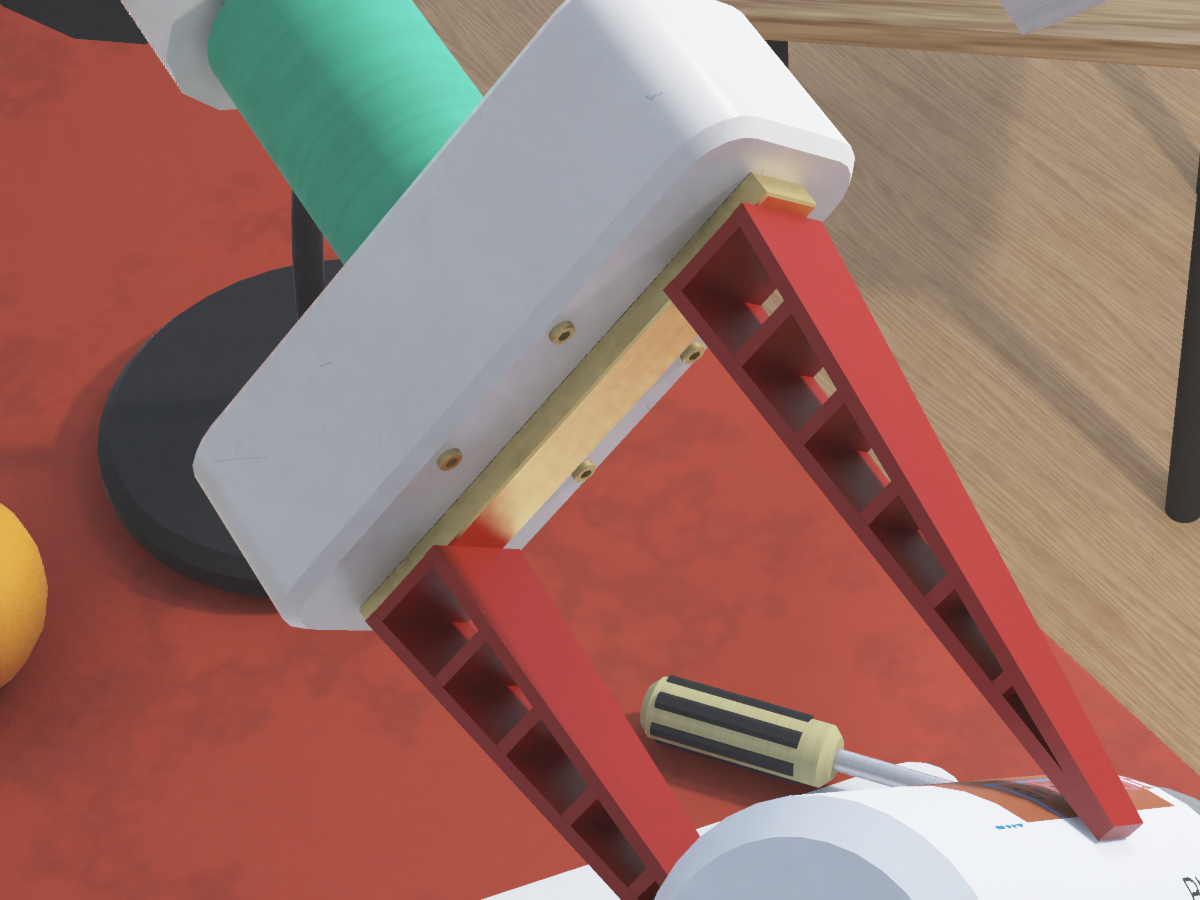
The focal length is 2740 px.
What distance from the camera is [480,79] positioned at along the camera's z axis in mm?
2542

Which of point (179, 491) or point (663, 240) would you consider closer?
point (663, 240)

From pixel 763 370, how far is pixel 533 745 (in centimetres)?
8.5

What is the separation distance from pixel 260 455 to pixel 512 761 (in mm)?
77

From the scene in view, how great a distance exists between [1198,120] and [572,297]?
2.023m

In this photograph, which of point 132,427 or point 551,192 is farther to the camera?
point 132,427

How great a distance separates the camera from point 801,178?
0.500 m

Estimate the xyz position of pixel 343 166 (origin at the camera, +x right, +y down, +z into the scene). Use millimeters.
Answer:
(-49, -55, 528)

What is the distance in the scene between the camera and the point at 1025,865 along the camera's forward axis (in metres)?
0.419

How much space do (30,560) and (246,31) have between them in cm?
34.5

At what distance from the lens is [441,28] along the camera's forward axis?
2603mm

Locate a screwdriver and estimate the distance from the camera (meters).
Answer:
[759, 736], 0.815 meters

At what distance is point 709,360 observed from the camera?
95.8cm

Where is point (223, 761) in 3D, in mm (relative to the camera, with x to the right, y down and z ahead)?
(-117, 97, 848)

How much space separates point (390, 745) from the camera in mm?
847

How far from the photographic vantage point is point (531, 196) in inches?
19.34

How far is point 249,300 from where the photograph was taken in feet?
3.188

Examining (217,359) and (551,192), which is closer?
(551,192)
